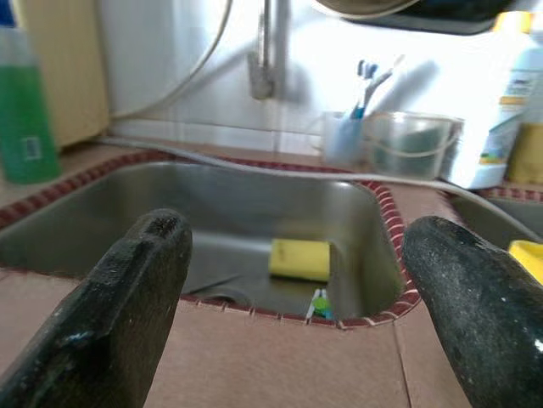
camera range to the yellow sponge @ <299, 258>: 21 inches
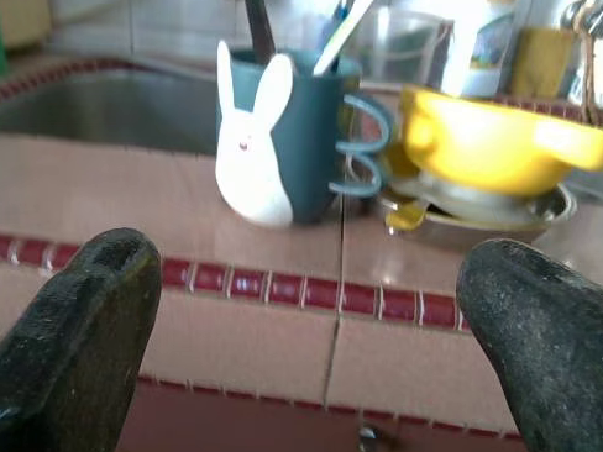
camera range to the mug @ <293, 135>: 10 inches
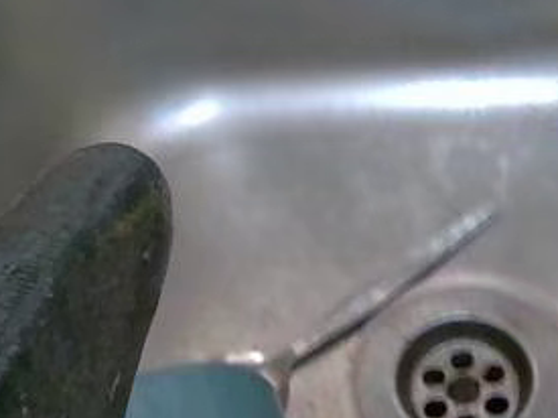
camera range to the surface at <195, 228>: 15 inches
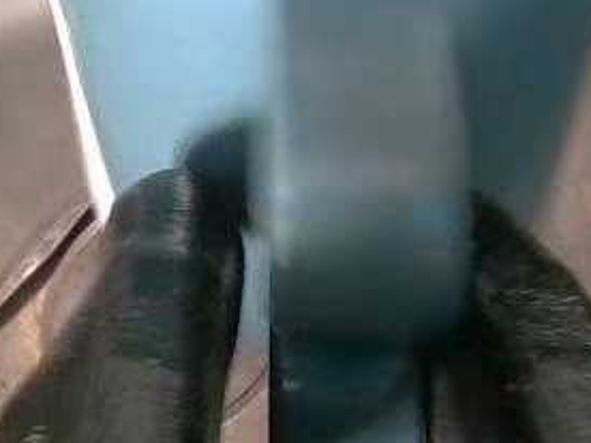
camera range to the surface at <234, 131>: 4 inches
